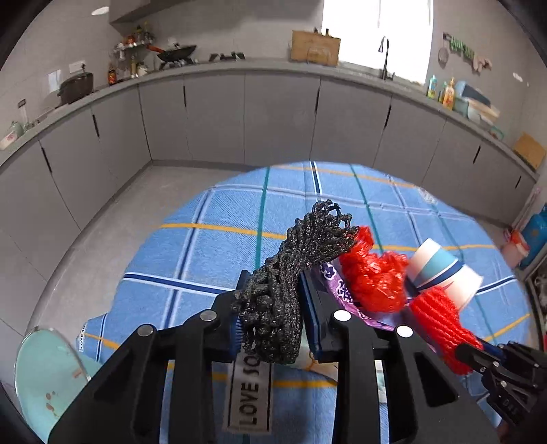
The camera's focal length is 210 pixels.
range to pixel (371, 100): 95 cm
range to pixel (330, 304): 9 cm
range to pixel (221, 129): 124 cm
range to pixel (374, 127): 106 cm
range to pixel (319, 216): 14 cm
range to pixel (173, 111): 117 cm
